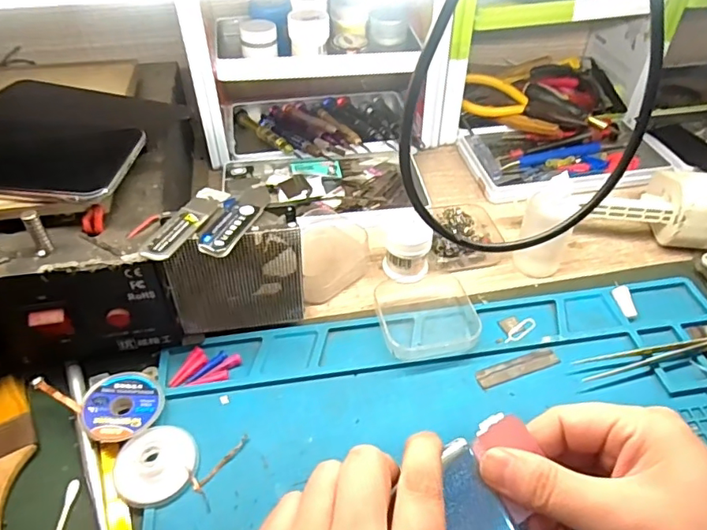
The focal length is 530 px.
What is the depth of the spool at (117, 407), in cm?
30.7
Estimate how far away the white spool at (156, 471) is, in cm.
28.5
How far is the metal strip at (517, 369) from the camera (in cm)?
33.6
